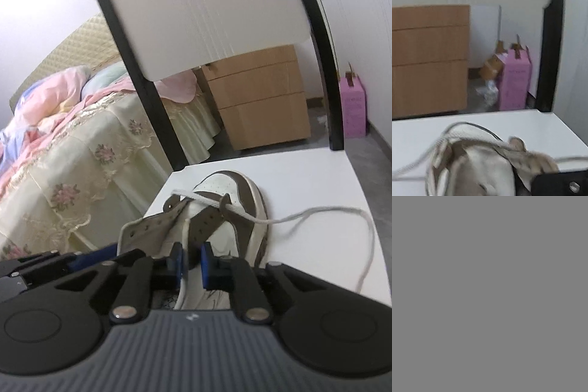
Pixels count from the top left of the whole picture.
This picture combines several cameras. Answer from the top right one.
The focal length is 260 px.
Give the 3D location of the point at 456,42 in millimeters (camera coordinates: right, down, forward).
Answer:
(-125, -221, 1009)

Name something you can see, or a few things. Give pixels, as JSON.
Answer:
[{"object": "shoe", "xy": [477, 173]}, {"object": "lace", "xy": [397, 173]}]

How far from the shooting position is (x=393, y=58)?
93.9 cm

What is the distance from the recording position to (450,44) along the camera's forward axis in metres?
1.00

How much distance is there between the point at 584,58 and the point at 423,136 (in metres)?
0.69

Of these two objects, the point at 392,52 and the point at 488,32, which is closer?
the point at 392,52

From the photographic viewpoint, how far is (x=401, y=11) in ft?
2.88

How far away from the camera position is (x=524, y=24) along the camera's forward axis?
49.05 inches

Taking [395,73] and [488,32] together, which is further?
[488,32]

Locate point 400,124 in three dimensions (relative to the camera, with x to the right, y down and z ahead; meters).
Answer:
(-0.142, 0.040, 0.398)

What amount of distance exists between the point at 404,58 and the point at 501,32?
694 mm

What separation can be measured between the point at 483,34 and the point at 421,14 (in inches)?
24.81

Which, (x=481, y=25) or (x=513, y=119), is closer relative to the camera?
(x=513, y=119)

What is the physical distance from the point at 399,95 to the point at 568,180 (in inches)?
37.99

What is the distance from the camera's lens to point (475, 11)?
1435 millimetres

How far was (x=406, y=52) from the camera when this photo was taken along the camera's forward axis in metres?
0.95

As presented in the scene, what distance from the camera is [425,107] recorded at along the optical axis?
1083 mm

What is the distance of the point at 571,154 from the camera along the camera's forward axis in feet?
1.21
